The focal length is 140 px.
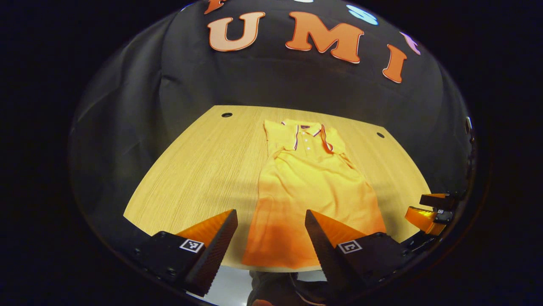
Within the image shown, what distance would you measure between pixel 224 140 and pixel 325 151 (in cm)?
36.9

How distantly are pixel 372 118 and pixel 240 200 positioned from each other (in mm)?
894

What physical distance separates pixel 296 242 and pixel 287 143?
358mm

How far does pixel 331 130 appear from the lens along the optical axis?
546 millimetres

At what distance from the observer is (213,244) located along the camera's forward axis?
70mm

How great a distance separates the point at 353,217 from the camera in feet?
0.814

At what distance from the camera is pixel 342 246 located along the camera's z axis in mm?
60

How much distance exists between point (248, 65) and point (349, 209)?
0.768 meters

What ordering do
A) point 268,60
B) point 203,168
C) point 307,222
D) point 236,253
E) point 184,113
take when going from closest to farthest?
point 307,222 → point 236,253 → point 203,168 → point 268,60 → point 184,113

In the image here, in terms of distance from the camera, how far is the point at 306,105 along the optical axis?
68.5 centimetres

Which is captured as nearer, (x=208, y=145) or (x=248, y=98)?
(x=208, y=145)

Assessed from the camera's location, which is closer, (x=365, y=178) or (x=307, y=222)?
(x=307, y=222)

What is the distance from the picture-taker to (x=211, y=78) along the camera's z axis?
0.574m

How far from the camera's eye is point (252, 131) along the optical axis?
0.542m

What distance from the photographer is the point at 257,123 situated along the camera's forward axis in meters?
0.605

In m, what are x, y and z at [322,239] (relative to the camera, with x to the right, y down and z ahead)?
(0.041, 0.075, 0.083)

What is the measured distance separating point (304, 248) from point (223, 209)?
20.2 centimetres

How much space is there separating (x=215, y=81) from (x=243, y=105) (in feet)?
0.770

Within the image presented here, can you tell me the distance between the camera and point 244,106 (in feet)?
2.400

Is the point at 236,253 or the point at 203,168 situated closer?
the point at 236,253

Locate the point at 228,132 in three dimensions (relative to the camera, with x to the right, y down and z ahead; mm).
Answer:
(-178, -112, 535)

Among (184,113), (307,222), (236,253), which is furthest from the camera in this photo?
(184,113)

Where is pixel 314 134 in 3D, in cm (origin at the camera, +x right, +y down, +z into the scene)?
(17.4, -9.8, 52.3)
